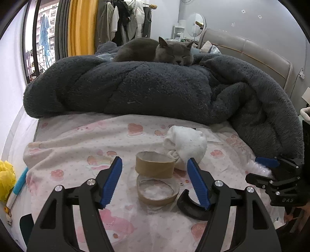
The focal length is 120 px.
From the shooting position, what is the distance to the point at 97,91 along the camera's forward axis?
0.761ft

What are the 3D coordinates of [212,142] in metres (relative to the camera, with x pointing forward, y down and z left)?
(0.222, 0.029, -0.118)

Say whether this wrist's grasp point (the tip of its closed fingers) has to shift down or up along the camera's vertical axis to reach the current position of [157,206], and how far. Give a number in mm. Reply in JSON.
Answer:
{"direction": "down", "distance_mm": 60}

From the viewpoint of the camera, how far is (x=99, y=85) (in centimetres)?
22.8

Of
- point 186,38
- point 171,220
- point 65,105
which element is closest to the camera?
point 171,220

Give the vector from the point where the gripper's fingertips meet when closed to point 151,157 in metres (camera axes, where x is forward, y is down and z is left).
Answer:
(0.022, 0.003, 0.003)

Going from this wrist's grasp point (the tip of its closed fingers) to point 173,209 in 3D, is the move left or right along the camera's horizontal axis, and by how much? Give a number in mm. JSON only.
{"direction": "right", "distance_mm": 23}

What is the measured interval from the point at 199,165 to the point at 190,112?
0.120 metres

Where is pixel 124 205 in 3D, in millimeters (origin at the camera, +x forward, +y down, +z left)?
(118, 93, 36)

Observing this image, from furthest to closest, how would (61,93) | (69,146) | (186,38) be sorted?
(186,38) > (61,93) > (69,146)

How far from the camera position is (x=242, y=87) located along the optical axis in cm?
22.5

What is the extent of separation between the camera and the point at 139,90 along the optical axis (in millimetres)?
235

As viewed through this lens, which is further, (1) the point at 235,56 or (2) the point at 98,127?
(1) the point at 235,56

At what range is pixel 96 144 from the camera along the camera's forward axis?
0.182 meters

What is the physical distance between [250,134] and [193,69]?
217 millimetres

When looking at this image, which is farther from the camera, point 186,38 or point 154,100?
point 186,38

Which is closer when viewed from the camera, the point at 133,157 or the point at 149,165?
the point at 149,165

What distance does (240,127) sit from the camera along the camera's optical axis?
251 mm

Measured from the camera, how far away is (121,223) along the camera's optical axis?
0.098m

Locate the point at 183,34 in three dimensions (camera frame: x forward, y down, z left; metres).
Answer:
(1.774, -1.878, -0.576)

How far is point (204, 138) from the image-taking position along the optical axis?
161 millimetres

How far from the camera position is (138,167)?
14.1 centimetres

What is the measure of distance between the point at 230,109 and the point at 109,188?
11.90 inches

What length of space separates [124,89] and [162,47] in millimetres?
184

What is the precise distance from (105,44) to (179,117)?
65.9 cm

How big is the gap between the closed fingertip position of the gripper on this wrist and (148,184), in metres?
0.044

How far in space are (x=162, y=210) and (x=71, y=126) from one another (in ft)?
0.783
